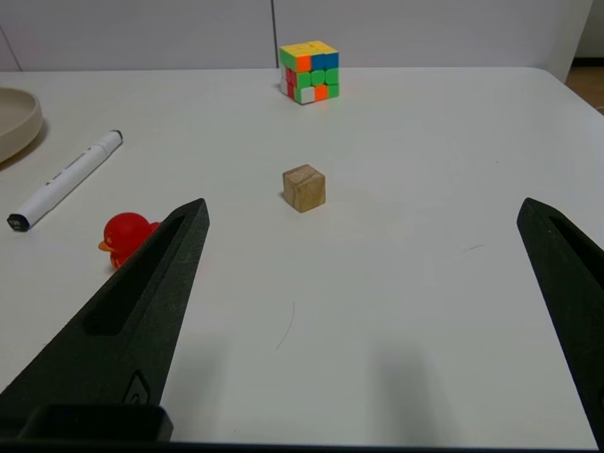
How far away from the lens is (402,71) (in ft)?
1.977

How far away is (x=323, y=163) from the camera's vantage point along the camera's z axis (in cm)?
38.9

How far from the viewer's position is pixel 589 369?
0.085m

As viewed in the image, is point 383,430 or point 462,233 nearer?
point 383,430

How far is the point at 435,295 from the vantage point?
0.252 m

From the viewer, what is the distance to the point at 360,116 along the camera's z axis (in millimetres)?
473

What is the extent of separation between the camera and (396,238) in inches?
11.72

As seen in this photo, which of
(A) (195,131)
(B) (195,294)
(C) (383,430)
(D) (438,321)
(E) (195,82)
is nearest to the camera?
(C) (383,430)

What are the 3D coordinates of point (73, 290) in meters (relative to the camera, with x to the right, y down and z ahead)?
(-0.146, 0.041, 0.270)

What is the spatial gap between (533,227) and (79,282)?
268mm

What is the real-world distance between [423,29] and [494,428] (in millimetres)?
556

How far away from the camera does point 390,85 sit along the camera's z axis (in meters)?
0.555

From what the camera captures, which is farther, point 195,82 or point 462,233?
point 195,82

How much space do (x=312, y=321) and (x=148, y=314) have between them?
0.163m

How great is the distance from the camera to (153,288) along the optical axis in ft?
0.303

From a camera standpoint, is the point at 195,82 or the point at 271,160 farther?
the point at 195,82

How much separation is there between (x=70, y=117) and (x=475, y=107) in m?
0.482

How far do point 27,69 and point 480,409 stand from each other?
29.65 inches

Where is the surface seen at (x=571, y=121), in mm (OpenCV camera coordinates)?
(309, -121, 451)

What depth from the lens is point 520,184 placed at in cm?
34.9

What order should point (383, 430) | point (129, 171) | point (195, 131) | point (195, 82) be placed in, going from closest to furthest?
point (383, 430), point (129, 171), point (195, 131), point (195, 82)

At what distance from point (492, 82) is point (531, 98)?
0.065 m

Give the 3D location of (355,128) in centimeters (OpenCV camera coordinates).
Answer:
(6.0, -10.9, 45.2)
